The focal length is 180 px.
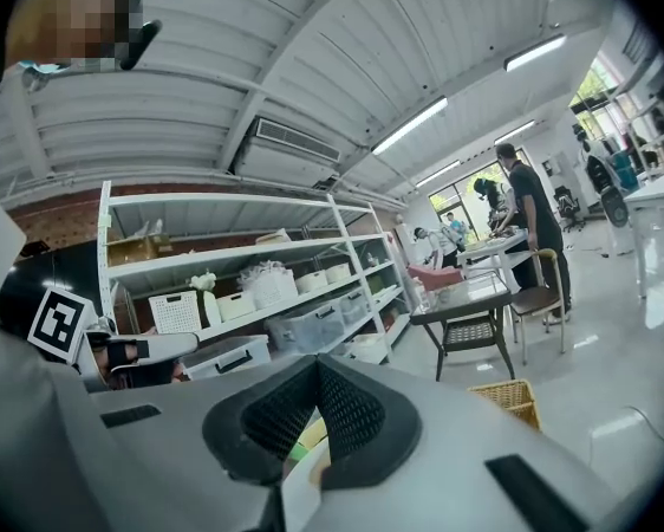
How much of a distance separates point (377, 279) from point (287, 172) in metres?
1.913

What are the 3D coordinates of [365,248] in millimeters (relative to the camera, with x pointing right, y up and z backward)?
(525, 266, -2759)

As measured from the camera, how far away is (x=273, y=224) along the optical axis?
184.7 centimetres

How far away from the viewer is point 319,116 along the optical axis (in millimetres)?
1550

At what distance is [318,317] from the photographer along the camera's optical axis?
3.974ft

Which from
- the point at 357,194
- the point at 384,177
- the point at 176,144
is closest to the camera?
the point at 176,144

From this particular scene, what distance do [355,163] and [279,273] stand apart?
2.413 metres

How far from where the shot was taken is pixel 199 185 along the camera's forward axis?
1523 mm

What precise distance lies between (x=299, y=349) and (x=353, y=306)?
61.8 centimetres

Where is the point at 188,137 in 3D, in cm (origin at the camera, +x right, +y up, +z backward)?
(-143.0, 132.1, -125.5)

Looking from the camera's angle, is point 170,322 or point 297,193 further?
point 297,193

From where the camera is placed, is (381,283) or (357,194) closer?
(381,283)

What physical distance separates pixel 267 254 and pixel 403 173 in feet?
13.002

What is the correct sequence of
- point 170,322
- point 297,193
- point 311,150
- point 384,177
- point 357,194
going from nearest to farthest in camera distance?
1. point 170,322
2. point 311,150
3. point 297,193
4. point 357,194
5. point 384,177

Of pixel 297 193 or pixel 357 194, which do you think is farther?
pixel 357 194

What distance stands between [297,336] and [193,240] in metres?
1.224

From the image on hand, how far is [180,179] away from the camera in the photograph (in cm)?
133.4

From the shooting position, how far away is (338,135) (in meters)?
2.190

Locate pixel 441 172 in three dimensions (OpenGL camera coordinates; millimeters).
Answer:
(2607, 2205, -3635)

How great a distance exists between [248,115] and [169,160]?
3.452 feet

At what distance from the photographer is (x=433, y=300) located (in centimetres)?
120.2

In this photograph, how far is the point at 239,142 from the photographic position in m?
1.454

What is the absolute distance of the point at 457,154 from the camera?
3.357 meters
